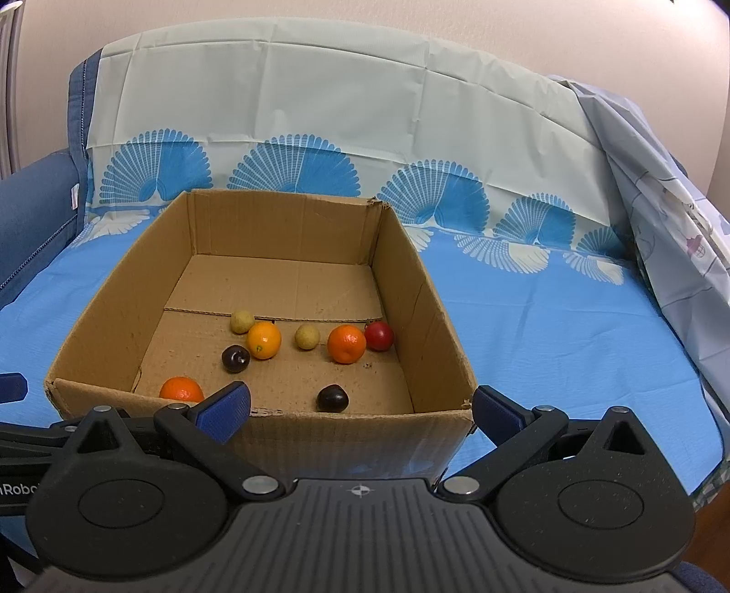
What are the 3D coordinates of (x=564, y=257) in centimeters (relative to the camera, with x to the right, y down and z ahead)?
(50.5, -12.0, 73.4)

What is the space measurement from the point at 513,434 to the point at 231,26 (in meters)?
0.774

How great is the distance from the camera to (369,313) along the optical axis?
1.329ft

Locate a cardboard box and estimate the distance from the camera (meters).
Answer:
(412, 292), 0.330 meters

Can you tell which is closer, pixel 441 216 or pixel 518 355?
pixel 518 355

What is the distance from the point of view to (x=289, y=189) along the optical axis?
2.101 ft

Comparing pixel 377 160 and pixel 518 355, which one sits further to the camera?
pixel 377 160

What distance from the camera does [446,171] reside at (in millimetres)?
668

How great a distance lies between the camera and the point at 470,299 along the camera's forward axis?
518mm

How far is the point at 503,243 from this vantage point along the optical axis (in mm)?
694

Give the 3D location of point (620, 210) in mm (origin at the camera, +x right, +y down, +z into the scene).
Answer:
(753, -274, 749)

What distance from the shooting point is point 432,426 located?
0.606 ft

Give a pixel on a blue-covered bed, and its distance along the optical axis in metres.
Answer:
(547, 329), 0.483 metres

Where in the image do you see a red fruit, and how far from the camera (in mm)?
(379, 335), 352 mm

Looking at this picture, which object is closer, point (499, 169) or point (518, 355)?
point (518, 355)

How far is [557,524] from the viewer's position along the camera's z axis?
40mm

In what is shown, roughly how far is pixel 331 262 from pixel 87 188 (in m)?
0.584

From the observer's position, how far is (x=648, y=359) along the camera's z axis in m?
0.457

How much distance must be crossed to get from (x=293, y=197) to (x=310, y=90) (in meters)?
0.306

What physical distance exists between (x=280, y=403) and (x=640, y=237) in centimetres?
99.8
